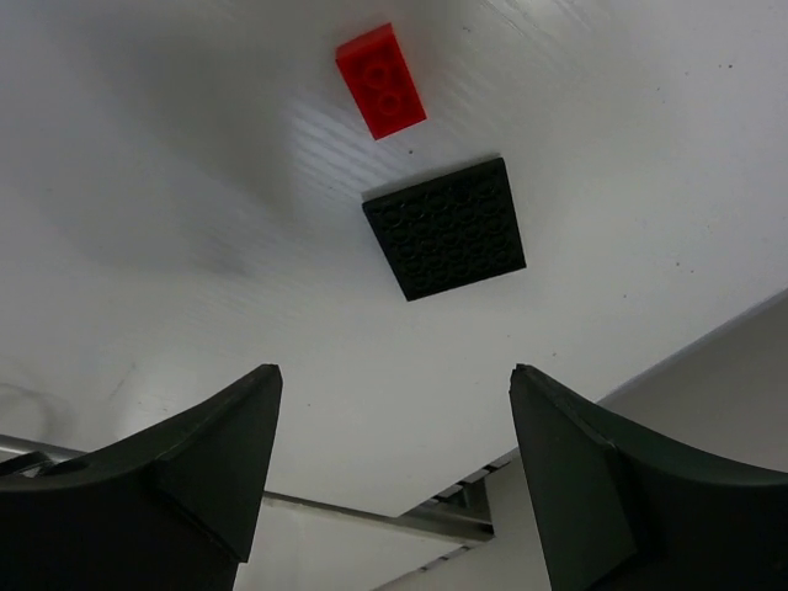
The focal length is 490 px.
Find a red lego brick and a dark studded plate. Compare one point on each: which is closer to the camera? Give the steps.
Red lego brick: pixel (371, 62), depth: about 12.1 cm
Dark studded plate: pixel (447, 233), depth: about 16.9 cm
Depths: 12.1 < 16.9
Closer to the camera: red lego brick
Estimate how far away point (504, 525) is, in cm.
37.7
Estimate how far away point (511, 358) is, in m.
0.232
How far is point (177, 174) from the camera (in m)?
0.148
